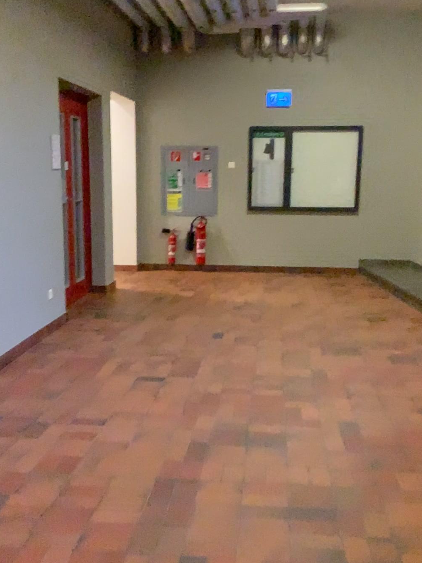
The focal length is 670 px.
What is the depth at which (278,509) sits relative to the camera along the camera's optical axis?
287 cm

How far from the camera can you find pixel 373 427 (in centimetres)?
382

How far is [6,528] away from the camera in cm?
268

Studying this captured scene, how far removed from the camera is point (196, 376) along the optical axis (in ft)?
15.5

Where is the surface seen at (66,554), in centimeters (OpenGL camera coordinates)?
(-54, -102, -251)

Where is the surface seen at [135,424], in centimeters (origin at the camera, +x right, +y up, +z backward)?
(-43, -81, -382)

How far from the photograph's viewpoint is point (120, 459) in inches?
132

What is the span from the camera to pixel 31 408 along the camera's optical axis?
404cm

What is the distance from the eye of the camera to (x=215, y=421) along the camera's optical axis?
12.7 feet

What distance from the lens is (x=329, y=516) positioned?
2.82m

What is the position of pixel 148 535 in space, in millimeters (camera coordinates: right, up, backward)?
(-246, -1001, -2651)

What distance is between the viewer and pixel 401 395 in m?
4.36
